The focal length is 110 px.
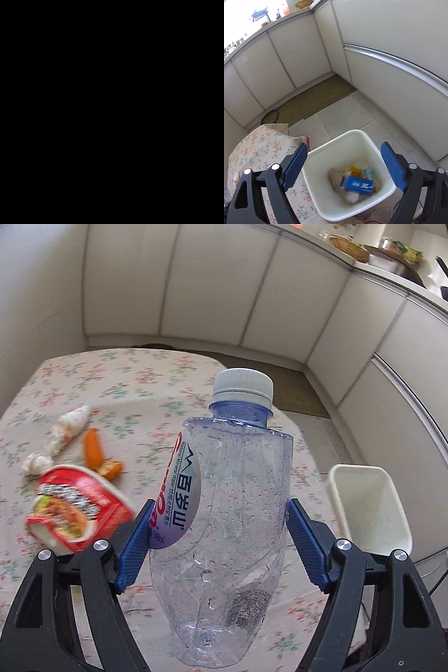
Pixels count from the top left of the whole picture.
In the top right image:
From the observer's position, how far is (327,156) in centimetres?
34.4

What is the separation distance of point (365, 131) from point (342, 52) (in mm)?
517

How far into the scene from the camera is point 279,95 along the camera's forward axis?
3.155 feet

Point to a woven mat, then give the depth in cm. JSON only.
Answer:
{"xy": [318, 99], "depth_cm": 93.1}

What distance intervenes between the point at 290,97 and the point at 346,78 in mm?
591

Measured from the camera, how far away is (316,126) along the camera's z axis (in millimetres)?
741

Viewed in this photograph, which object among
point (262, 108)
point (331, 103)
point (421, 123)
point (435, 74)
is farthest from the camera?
point (262, 108)

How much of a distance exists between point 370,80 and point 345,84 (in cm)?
45.6

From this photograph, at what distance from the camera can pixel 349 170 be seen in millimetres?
460

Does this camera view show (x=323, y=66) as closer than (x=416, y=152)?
No

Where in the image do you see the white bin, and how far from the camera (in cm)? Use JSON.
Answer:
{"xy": [364, 138], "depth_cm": 30.9}

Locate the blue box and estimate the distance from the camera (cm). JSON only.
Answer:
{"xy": [359, 186], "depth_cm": 34.5}

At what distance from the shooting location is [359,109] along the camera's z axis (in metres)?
0.73

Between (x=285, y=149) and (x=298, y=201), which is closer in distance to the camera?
(x=298, y=201)

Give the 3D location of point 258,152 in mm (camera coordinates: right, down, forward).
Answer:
(-356, 174, 381)

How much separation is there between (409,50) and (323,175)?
1.717 feet

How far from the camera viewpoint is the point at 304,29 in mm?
696

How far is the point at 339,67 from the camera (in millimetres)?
830

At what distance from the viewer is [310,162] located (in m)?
0.32

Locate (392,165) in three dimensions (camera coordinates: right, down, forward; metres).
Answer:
(0.047, 0.044, 0.075)
